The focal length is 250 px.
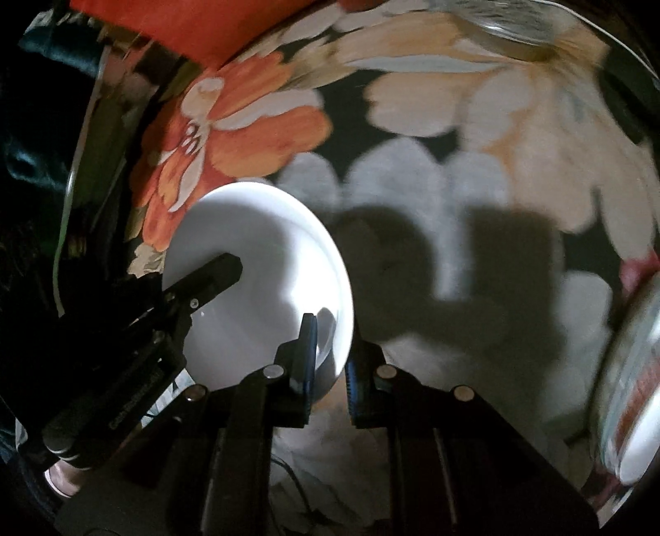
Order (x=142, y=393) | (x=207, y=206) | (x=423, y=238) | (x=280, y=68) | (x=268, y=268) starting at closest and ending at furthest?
(x=142, y=393)
(x=207, y=206)
(x=268, y=268)
(x=423, y=238)
(x=280, y=68)

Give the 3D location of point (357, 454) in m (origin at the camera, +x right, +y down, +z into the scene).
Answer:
(0.028, 0.175, 0.182)

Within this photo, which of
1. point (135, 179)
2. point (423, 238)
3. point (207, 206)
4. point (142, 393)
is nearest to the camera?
point (142, 393)

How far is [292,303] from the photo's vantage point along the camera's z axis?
141 millimetres

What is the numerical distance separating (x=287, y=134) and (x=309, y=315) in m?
0.19

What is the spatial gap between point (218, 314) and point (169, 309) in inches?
1.75

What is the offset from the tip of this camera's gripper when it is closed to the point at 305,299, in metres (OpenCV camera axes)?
(-0.012, -0.017, 0.007)

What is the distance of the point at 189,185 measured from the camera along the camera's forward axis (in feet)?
0.91

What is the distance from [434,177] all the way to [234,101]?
0.858 feet

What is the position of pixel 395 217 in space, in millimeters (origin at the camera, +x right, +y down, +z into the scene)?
(53, -35, 186)

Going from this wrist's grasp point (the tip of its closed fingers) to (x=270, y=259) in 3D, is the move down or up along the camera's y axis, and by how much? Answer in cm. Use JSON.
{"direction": "up", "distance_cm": 3.9}

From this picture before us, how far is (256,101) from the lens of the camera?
0.25 meters

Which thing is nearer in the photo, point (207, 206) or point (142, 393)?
point (142, 393)

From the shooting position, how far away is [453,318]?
0.545ft

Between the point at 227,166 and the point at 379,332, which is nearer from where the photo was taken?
the point at 379,332

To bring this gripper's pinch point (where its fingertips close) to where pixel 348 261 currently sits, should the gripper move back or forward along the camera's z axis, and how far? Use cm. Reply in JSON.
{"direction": "forward", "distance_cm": 6.9}

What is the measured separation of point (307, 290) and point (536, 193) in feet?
0.62

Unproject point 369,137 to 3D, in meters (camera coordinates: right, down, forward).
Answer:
(0.038, -0.107, 0.196)

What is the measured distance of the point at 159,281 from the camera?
126 mm

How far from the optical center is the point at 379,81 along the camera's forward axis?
0.19 meters

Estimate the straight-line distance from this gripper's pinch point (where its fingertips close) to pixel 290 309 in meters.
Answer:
0.03

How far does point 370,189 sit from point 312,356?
14.6 centimetres

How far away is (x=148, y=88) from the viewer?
0.35 meters

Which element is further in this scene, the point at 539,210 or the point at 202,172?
the point at 202,172

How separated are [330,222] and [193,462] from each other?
0.615 ft

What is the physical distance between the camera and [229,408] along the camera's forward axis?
0.06 metres

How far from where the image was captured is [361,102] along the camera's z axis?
0.657 ft
